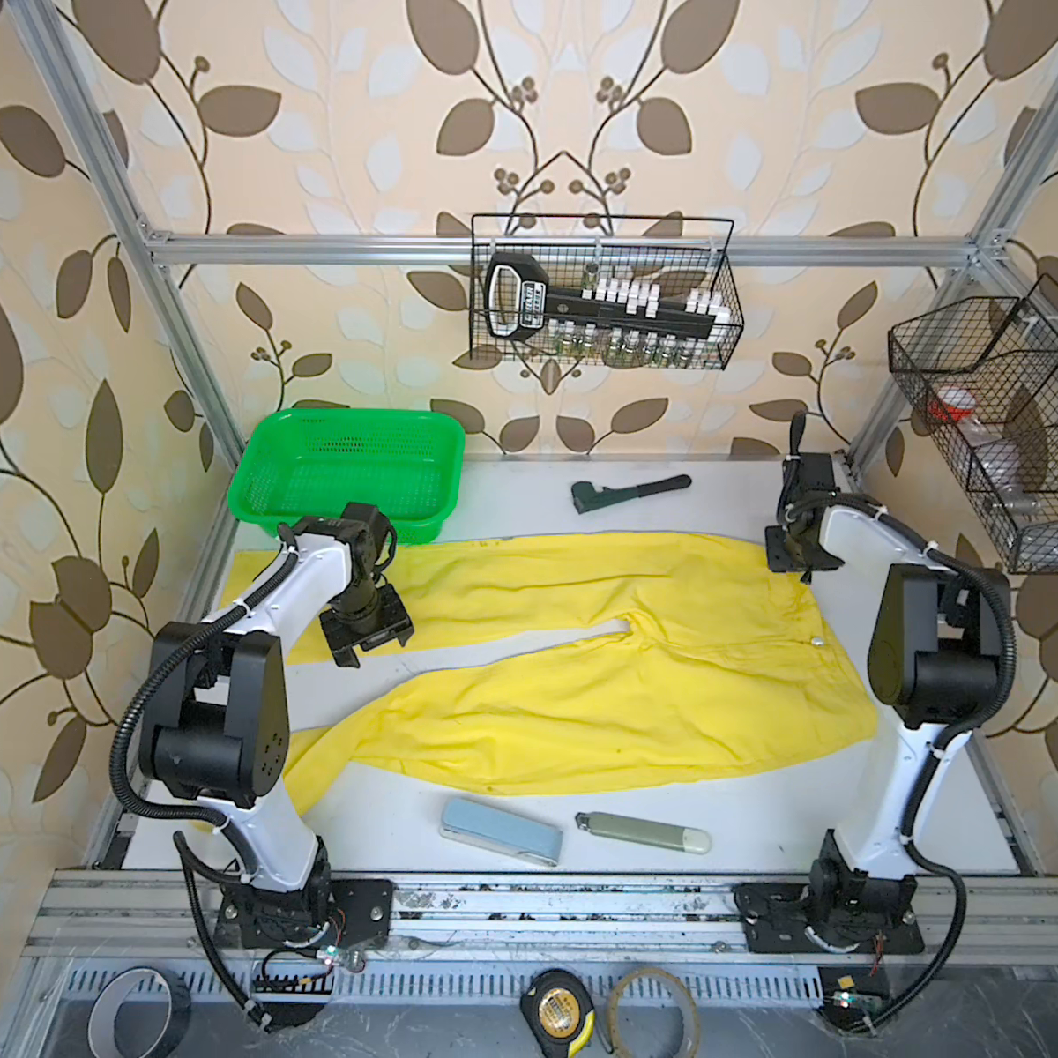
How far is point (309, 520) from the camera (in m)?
0.695
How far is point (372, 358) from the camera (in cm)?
109.4
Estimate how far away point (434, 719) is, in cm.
90.5
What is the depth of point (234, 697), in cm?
47.7
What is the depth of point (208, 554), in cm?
116.0
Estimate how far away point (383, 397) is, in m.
1.157
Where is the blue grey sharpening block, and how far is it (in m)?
(467, 818), 0.784 m
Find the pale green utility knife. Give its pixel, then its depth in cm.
(695, 840), 79.9 cm
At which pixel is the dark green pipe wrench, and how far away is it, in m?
(585, 496), 1.160 m
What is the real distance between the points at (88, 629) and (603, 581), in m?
0.727
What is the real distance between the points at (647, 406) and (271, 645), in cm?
86.8
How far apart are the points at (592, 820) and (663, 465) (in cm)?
66.2
